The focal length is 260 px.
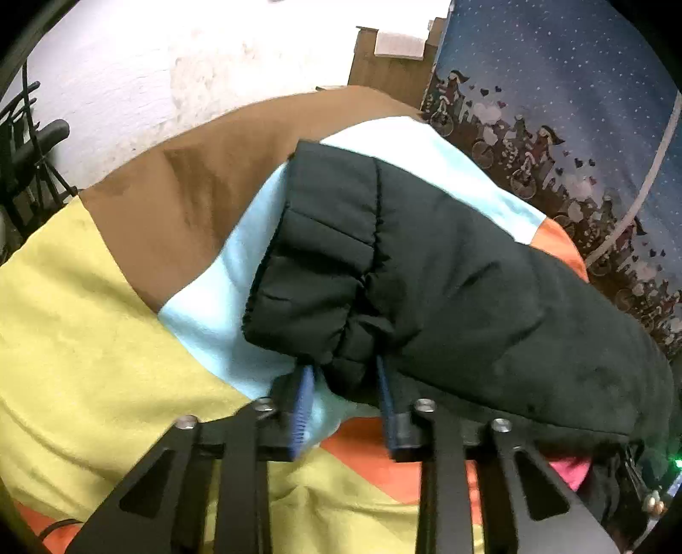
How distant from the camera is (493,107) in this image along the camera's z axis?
63.1 centimetres

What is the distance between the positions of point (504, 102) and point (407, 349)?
95.2 centimetres

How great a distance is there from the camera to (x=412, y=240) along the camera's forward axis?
11.3 cm

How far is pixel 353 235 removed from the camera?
0.109 m

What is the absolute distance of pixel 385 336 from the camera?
10.9 cm

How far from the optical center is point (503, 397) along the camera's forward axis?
10.2 cm

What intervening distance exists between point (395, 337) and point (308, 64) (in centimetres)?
159.5

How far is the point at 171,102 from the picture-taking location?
65.9 centimetres

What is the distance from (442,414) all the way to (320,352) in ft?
0.185

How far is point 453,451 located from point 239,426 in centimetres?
6.0

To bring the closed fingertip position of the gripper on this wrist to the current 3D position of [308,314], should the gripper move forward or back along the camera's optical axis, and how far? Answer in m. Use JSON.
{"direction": "back", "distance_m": 0.024}

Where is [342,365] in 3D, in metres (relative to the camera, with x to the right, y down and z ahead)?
(0.000, 0.033, 0.110)

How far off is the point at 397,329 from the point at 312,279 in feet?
0.136

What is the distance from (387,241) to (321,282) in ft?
0.109

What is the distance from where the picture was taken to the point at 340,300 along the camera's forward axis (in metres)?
0.109

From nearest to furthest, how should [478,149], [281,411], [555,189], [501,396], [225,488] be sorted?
[225,488] → [281,411] → [501,396] → [555,189] → [478,149]

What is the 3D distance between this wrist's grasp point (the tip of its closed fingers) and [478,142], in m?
0.987

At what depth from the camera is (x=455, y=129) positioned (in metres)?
0.811

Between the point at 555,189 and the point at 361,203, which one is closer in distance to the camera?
the point at 361,203

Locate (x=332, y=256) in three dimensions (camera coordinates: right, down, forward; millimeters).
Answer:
(-4, -13, 106)

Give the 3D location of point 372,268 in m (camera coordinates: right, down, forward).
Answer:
(0.013, -0.008, 0.111)

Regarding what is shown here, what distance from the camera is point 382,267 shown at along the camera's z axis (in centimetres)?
10.9

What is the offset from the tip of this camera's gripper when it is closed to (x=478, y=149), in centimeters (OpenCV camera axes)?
(50.3, -54.7, 65.0)

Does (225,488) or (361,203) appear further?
(361,203)

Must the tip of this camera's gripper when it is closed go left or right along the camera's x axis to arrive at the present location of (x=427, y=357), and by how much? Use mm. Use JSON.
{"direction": "right", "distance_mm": 37}

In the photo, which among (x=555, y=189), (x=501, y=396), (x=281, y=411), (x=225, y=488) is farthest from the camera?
(x=555, y=189)

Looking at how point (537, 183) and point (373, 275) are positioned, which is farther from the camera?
point (537, 183)
